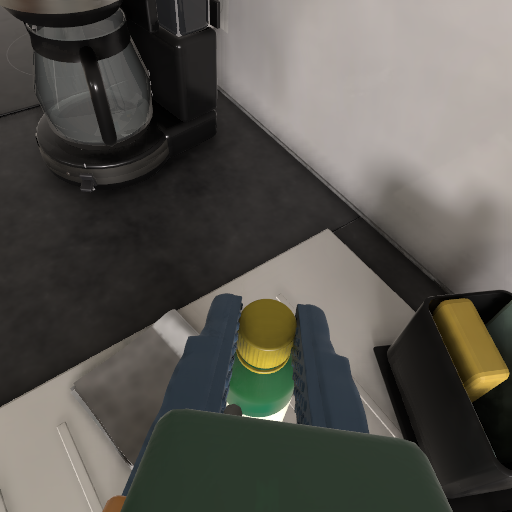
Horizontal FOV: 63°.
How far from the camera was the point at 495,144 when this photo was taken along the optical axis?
363 millimetres

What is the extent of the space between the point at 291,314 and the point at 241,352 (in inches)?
0.95

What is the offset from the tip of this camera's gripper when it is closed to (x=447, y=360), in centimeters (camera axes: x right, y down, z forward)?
(13.8, 5.2, 14.0)

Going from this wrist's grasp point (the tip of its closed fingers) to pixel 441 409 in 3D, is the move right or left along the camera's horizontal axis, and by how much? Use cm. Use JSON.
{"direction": "right", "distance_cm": 13.9}

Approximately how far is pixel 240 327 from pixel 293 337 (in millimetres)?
19

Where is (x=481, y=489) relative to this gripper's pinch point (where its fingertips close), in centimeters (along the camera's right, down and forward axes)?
(15.9, 14.4, 13.3)

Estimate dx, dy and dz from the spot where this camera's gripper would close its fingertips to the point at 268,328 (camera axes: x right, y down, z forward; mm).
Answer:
(0, 1, -18)

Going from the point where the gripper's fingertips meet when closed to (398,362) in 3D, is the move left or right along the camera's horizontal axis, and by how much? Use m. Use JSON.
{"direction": "right", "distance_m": 0.128}

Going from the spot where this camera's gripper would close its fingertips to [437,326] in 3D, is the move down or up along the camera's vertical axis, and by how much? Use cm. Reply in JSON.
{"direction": "down", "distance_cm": 3.2}

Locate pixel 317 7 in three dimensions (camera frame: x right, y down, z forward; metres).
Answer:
(0.068, -0.276, 0.459)

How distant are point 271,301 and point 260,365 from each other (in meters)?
0.024

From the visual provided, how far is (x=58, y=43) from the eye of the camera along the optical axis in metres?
0.421

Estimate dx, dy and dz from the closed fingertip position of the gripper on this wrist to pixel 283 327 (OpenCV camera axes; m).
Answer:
(0.006, 0.001, -0.017)

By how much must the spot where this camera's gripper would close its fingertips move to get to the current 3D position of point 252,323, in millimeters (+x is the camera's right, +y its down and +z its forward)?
(-6, -1, -17)

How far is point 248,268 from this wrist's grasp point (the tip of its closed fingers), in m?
0.317

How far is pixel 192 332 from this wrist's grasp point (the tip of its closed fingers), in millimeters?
261

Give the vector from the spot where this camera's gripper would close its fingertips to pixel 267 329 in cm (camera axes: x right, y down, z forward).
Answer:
(0.0, 0.1, -1.8)

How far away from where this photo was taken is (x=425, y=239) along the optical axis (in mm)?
477

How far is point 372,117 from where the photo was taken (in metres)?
0.463

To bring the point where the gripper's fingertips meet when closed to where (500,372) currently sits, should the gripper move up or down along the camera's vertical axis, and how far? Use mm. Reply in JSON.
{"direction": "down", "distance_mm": 58}
